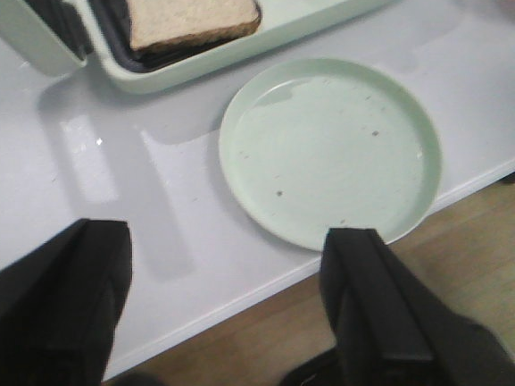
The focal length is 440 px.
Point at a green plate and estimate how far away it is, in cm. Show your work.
Location: (329, 146)
Edge pixels: (221, 164), (437, 141)
Apparent size = sqrt((437 - 221)**2 + (164 - 141)**2) = 217 px
Actual size ~ 18.3 cm
Depth = focal length * actual size / apparent size = 440 * 18.3 / 217 = 37.1 cm
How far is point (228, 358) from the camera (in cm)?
101.2
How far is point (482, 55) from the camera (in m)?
0.425
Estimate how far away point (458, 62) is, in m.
0.423
